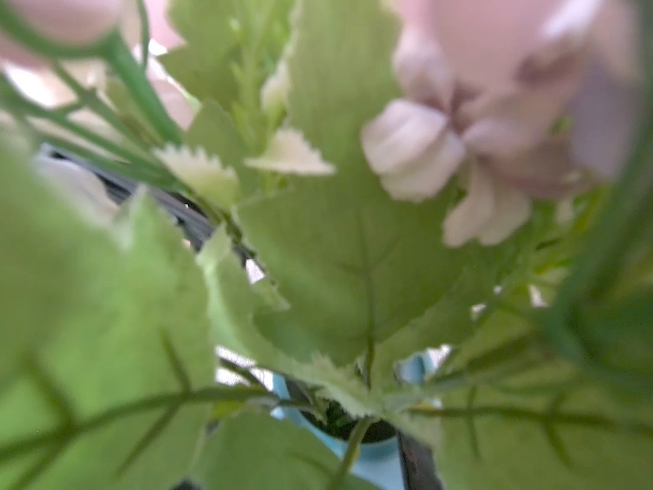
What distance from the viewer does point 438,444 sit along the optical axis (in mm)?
72

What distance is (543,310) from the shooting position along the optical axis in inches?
2.58

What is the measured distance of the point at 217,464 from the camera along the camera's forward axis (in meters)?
0.064

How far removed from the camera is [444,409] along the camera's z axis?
7.6 cm

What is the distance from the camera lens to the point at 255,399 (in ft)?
0.287

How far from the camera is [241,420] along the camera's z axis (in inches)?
3.23

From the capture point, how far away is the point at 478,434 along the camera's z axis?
68 millimetres

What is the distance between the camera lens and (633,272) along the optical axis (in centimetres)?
5.6

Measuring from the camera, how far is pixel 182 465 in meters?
0.059
